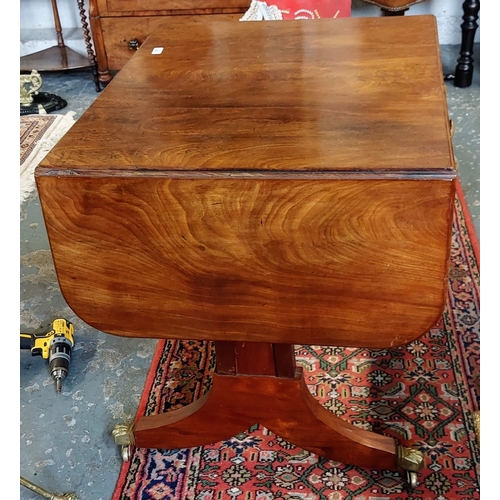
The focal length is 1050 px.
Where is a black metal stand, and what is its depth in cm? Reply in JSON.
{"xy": [44, 104], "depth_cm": 399.7}
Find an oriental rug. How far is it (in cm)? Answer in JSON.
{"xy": [39, 143], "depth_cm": 370.7}
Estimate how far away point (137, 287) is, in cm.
214.2
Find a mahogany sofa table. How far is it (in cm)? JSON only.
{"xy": [260, 212], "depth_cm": 203.5}
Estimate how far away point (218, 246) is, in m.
2.077
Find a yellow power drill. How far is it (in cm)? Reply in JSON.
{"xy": [53, 348], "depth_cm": 264.8}
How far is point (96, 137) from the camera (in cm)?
214.8
